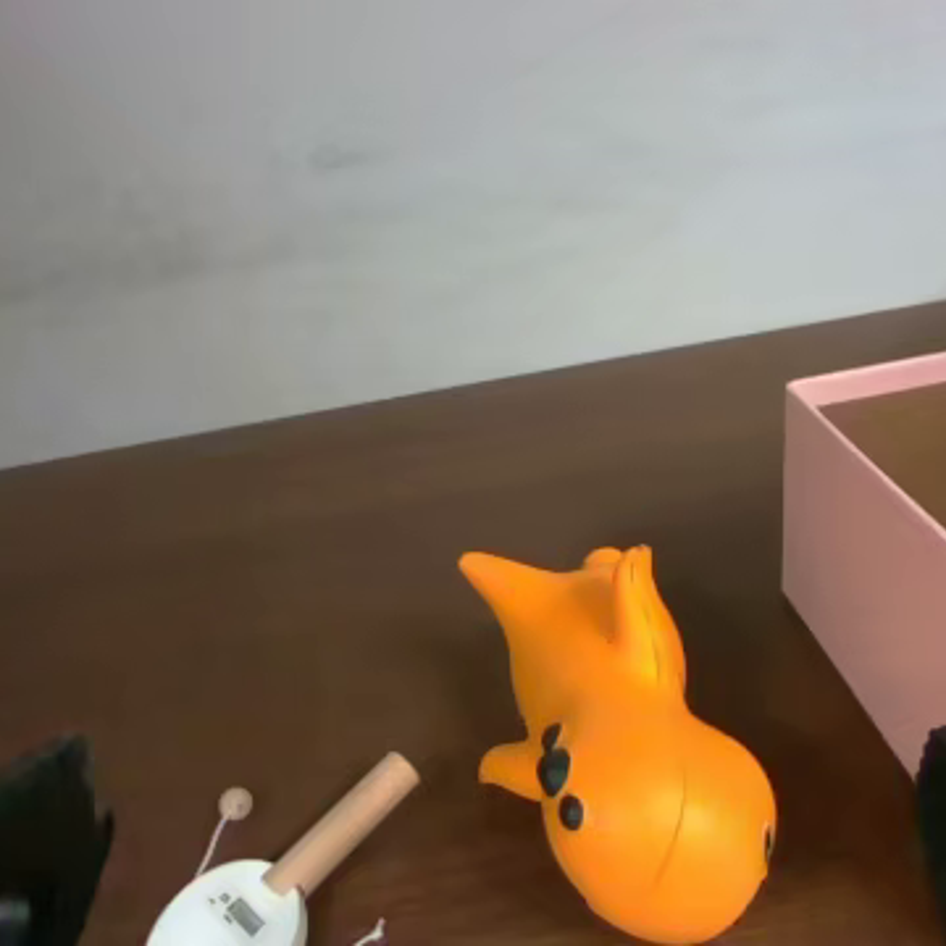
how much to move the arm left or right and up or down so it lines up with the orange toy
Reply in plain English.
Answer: The gripper is lined up with the orange toy once it moves 0.034 meters right and 0.099 meters down.
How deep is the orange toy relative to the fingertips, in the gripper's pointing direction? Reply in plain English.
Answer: The along-axis distance from the fingertips to the orange toy works out to 0.094 meters.
